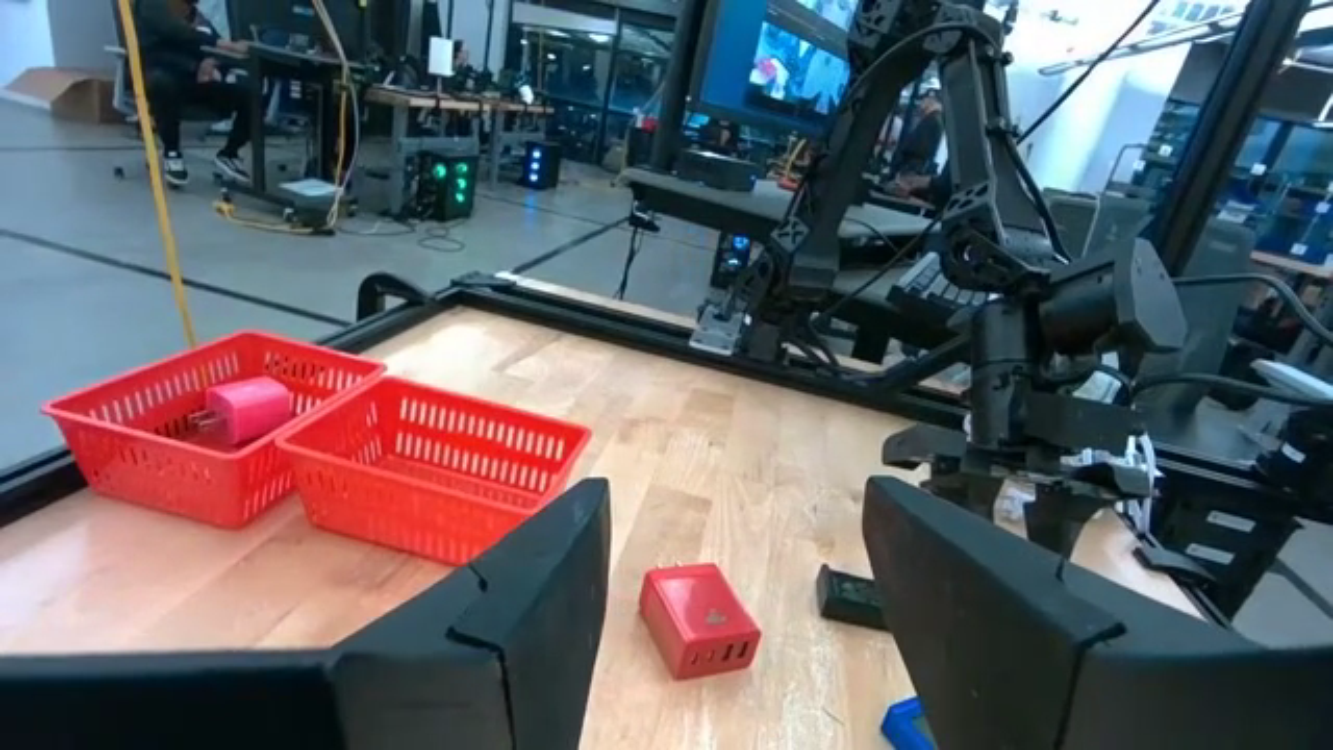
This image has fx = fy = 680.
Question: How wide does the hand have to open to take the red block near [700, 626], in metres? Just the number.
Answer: 0.048

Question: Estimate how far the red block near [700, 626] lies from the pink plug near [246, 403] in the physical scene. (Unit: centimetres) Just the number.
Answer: 32.8

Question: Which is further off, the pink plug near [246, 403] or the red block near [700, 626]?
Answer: pink plug

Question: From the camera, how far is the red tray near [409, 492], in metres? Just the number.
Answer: 0.354

